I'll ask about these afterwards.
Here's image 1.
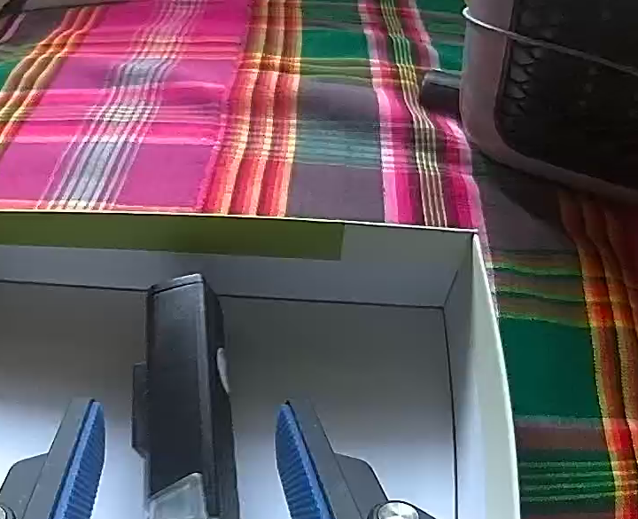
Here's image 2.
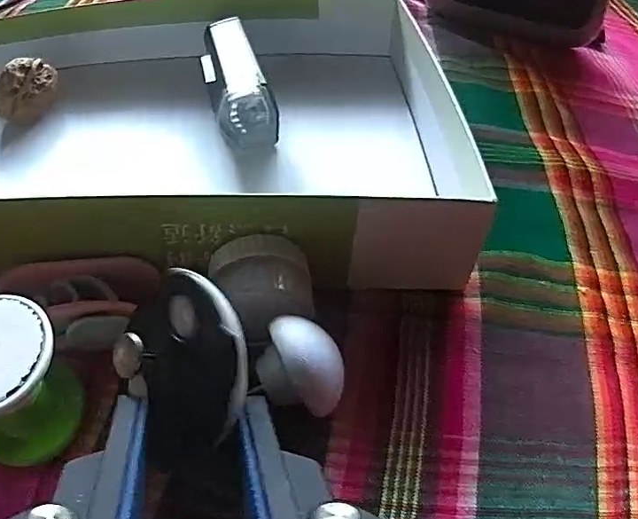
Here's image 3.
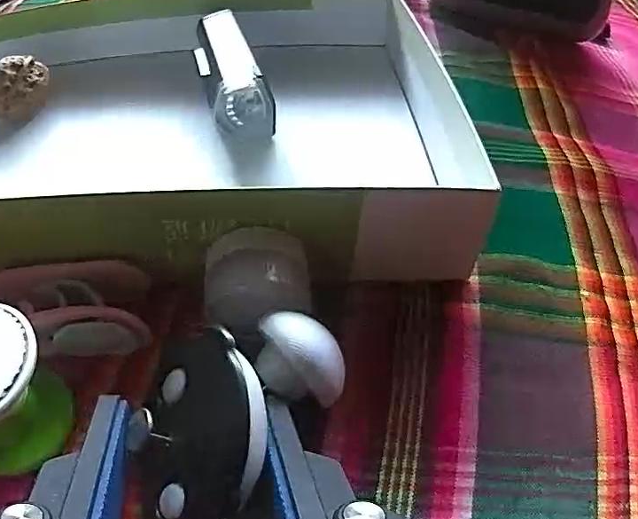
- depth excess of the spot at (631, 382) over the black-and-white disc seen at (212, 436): 1.7 inches
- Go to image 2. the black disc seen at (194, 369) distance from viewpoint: 4.2 inches
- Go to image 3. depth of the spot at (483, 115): 8.8 inches
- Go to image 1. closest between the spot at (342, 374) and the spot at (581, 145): The spot at (342, 374)
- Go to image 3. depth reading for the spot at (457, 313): 6.1 inches
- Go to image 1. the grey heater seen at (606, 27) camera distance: 6.2 inches
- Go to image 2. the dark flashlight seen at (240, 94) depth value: 7.3 inches
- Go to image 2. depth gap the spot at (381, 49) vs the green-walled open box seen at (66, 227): 4.6 inches
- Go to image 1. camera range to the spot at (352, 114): 9.3 inches
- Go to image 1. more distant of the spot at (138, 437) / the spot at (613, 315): The spot at (613, 315)
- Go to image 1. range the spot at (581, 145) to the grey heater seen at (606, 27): 1.9 inches
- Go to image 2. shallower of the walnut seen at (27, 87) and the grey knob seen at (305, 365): The grey knob
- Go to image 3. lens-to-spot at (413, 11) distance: 11.4 inches
